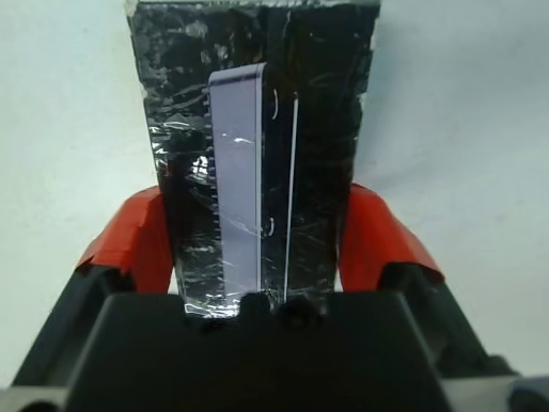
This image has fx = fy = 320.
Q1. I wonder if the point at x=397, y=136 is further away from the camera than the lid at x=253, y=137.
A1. yes

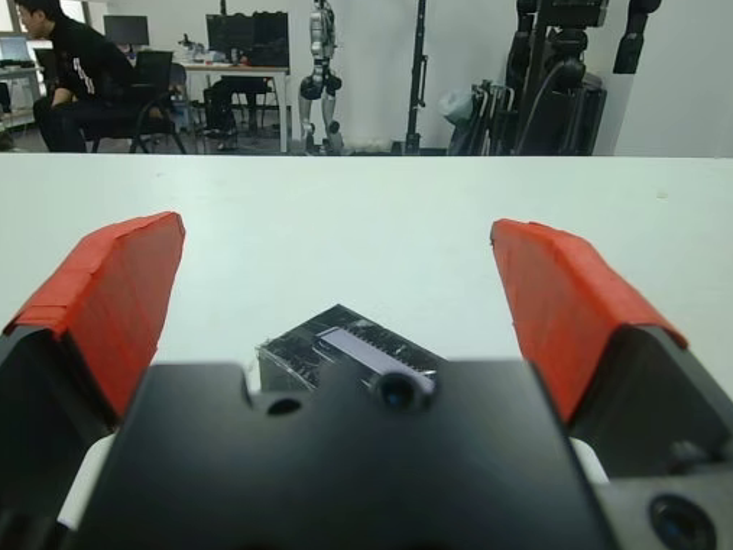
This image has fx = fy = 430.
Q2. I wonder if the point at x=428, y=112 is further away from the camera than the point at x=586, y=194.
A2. yes

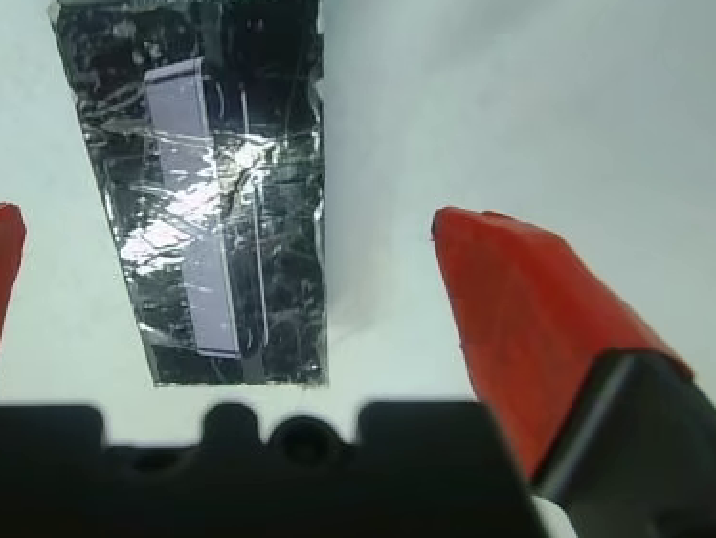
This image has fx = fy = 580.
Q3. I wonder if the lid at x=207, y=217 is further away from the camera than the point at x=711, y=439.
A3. yes

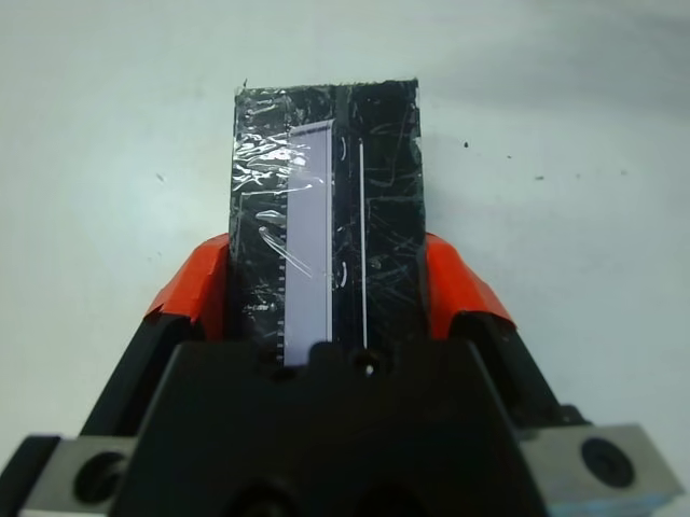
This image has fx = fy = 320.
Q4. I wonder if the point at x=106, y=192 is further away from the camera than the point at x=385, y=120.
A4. yes

